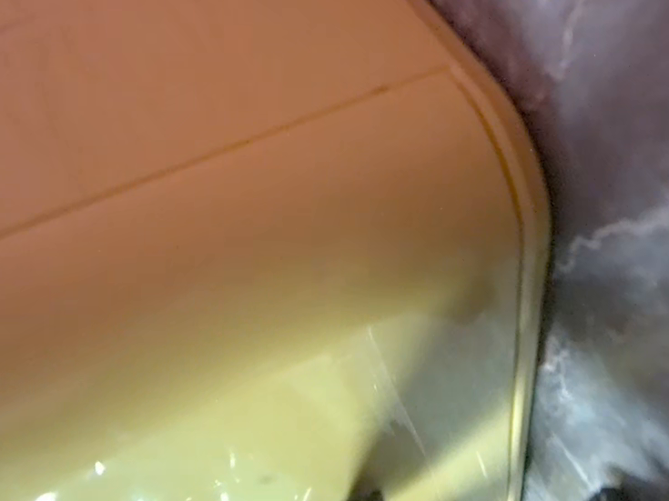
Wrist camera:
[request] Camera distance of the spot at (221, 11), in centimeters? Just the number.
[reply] 8.5
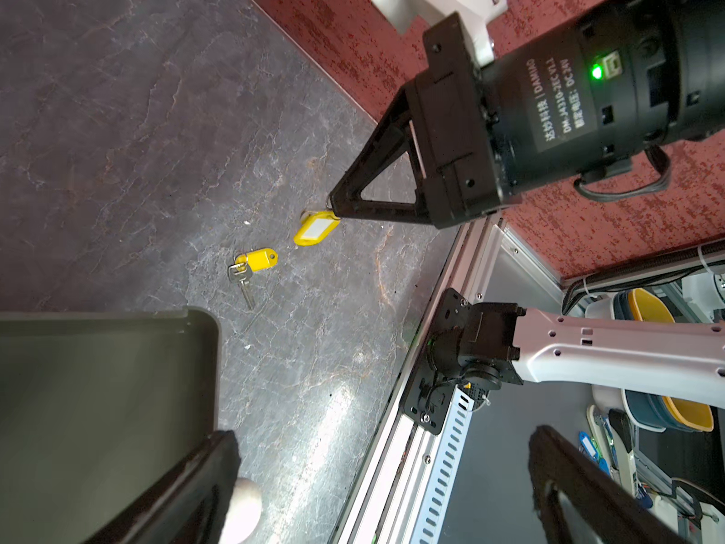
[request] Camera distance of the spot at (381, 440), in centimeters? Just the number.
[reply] 39.1
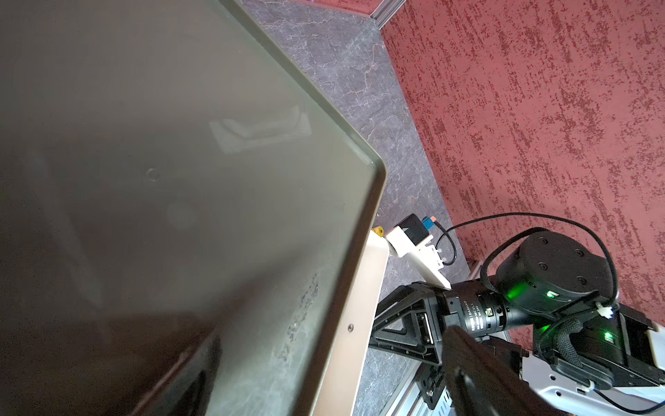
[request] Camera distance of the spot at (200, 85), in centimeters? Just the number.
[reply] 11.7
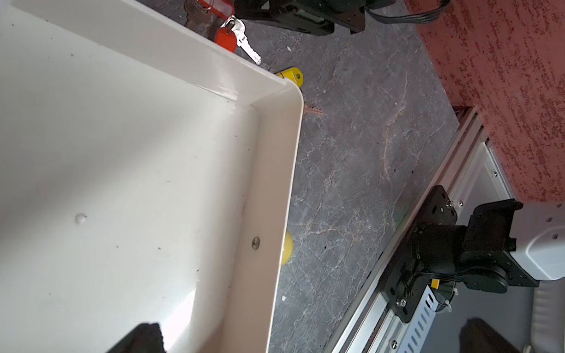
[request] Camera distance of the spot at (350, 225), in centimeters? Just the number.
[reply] 38.8
